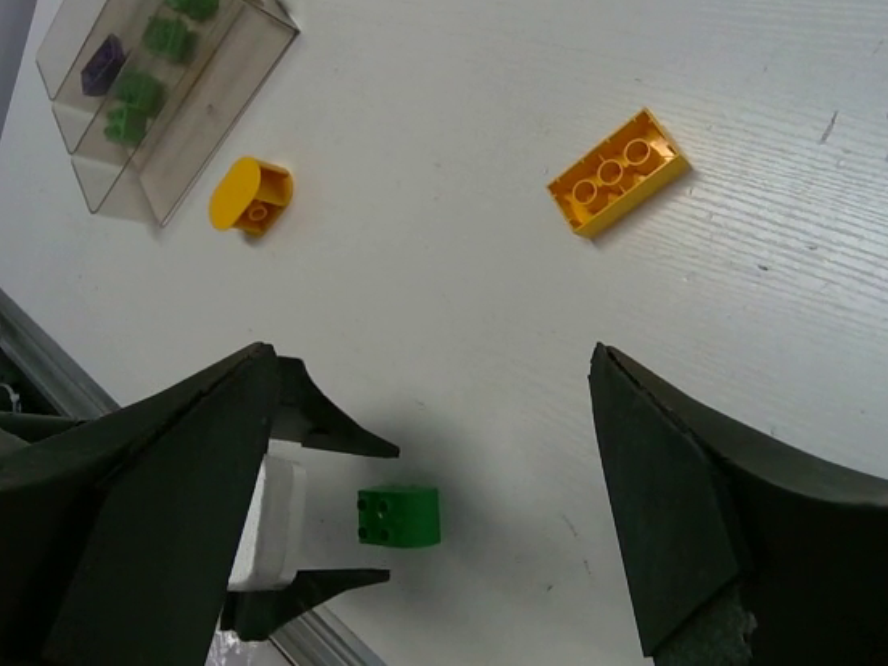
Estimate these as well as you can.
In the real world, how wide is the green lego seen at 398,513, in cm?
3 cm
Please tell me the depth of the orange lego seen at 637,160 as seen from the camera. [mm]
317 mm
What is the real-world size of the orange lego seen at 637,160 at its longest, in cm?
6 cm
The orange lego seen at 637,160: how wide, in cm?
4 cm
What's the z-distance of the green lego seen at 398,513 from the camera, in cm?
37 cm
